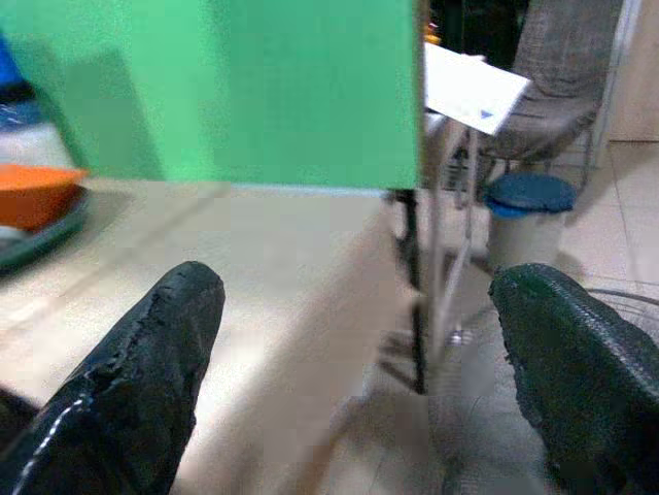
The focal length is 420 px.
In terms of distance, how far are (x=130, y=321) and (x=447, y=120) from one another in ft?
2.338

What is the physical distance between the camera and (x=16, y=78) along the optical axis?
0.651 m

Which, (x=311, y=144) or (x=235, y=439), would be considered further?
(x=311, y=144)

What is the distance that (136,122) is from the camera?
573mm

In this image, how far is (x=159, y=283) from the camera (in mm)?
85

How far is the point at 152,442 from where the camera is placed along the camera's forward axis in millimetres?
66

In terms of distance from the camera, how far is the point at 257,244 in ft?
1.265

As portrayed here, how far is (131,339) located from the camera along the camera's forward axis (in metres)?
0.067

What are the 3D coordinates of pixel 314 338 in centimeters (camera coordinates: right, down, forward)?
(-1.1, 7.0, 30.6)

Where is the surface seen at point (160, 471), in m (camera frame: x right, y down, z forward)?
(-0.028, 0.037, 0.068)

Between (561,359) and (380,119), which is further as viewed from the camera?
(380,119)

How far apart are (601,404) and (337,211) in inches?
14.33

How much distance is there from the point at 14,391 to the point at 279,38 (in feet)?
1.250

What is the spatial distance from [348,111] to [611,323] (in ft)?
1.326

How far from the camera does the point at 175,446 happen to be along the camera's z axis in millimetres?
72

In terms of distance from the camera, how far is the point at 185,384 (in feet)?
0.250

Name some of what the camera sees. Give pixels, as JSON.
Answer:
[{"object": "chair", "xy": [546, 93]}]

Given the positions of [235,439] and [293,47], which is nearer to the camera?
[235,439]
